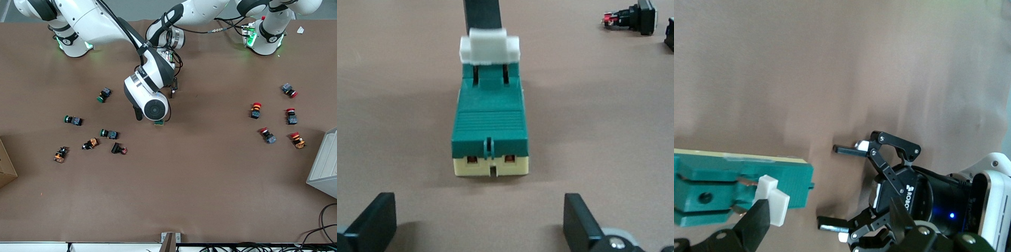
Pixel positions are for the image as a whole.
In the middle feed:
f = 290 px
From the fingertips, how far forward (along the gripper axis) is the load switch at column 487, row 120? Around 0.016 metres to go.
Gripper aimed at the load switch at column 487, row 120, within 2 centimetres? no
